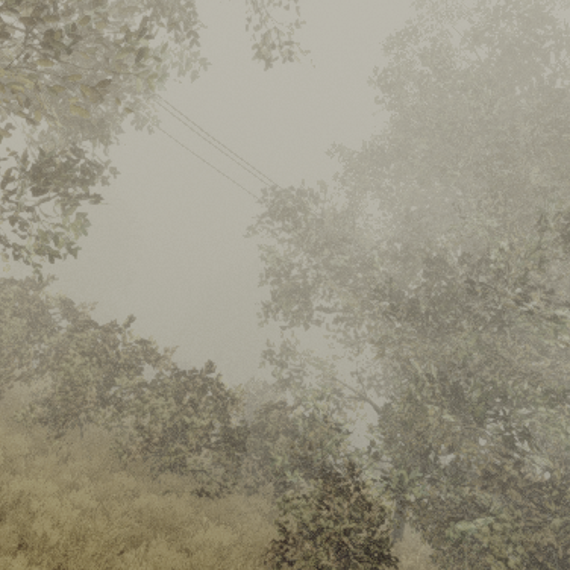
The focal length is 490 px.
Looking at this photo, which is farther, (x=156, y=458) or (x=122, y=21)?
(x=156, y=458)

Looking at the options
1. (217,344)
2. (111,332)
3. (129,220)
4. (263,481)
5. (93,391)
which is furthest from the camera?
(217,344)

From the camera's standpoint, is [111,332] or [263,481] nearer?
[111,332]

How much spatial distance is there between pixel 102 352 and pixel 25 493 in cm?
476

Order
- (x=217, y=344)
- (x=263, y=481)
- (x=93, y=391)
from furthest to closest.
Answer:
(x=217, y=344)
(x=263, y=481)
(x=93, y=391)

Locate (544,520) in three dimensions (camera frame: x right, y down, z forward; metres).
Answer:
(4.78, 4.36, 9.47)

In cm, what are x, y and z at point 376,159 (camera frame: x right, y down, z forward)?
(322, -449, 1753)

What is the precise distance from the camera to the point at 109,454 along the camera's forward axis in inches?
417

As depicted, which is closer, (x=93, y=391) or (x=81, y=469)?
(x=81, y=469)

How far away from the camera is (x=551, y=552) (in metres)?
9.58

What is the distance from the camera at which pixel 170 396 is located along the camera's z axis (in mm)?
11502

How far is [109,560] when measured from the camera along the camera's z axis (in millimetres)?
6228

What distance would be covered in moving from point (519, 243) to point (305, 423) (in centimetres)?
677

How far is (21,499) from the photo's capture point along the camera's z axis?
6.98 m

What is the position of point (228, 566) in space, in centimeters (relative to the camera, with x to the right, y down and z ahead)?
(-94, 451, 787)

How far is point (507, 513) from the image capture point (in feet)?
30.3

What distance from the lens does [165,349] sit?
12.3m

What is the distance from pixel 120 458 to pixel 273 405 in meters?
4.35

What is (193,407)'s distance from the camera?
35.4ft

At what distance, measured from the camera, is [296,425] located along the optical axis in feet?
45.6

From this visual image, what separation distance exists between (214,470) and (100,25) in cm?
1239

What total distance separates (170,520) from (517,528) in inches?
244
